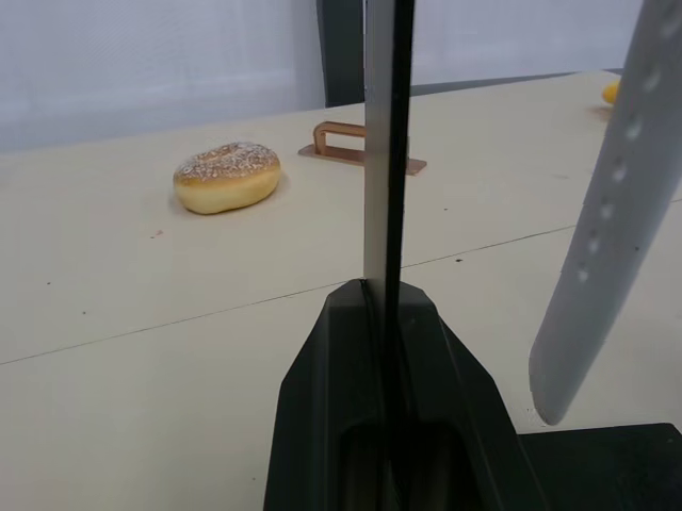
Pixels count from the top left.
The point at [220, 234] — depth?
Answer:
approx. 31.0 centimetres
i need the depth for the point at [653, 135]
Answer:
approx. 7.0 centimetres
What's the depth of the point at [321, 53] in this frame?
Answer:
approx. 72.9 centimetres
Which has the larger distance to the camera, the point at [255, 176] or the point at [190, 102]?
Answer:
the point at [190, 102]
